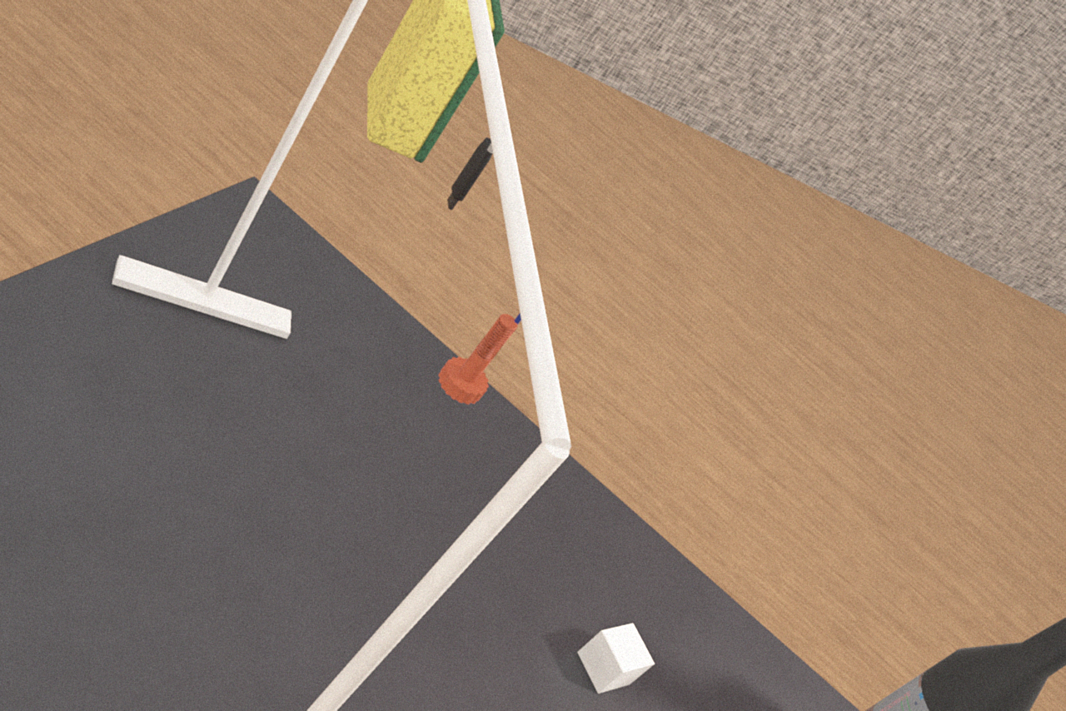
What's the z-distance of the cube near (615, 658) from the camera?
about 91.7cm

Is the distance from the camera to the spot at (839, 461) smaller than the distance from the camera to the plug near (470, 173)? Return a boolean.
false

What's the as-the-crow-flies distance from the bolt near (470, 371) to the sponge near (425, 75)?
about 27.3cm

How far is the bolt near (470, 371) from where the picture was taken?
about 42.2cm

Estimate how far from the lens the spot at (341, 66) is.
about 274.4cm

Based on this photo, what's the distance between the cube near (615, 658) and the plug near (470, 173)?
about 55.0cm

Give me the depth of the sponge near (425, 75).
about 63.3cm

